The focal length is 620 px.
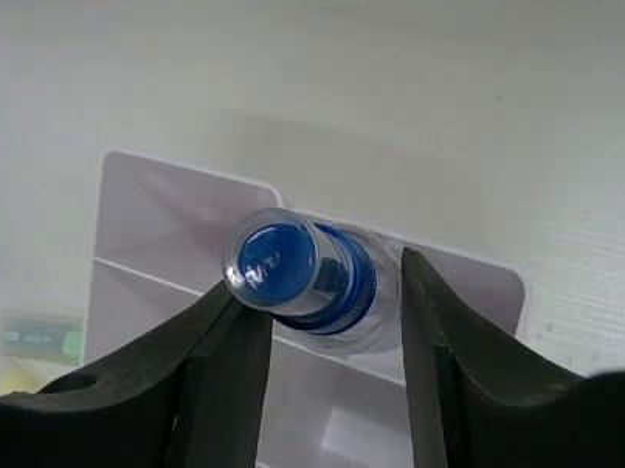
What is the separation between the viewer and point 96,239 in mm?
289

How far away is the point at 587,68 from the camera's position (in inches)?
13.51

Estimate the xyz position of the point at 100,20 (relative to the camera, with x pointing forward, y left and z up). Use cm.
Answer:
(49.9, 17.3, 17.4)

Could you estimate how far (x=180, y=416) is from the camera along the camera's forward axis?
80mm

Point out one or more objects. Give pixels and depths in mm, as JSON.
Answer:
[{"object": "organiser tray", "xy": [172, 192], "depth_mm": 291}]

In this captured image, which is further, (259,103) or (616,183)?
(259,103)

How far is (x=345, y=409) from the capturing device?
0.34 meters

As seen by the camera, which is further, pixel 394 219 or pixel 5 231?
pixel 5 231

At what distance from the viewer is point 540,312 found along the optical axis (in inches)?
12.52

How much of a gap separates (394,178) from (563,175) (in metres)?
0.10

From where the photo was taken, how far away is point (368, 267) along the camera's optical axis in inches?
5.42

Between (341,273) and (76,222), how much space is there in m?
0.36

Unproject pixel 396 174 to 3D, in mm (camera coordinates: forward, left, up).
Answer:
(369, -51, 36)

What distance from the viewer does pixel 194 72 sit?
44.8 centimetres

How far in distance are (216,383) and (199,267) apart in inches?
7.92

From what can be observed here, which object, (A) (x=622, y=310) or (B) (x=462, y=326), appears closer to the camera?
(B) (x=462, y=326)

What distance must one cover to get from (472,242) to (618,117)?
0.359ft

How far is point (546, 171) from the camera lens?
33.6cm
